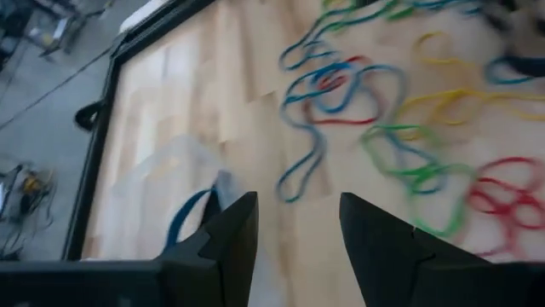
Of pixel [527, 178] and pixel [254, 46], which is a longer way from the camera?
A) pixel [254, 46] B) pixel [527, 178]
A)
Between pixel [343, 83] and pixel [29, 111], how much farther out is the latter?
A) 198 cm B) 305 cm
B)
Between pixel [297, 53] and pixel [325, 223], which is nearer the lens?
A) pixel [325, 223] B) pixel [297, 53]
A)
